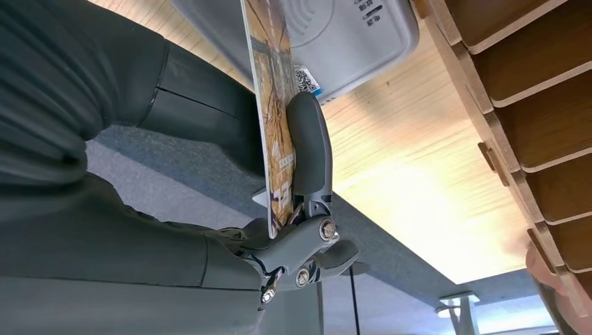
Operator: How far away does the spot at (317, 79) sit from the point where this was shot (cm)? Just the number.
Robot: 16.9
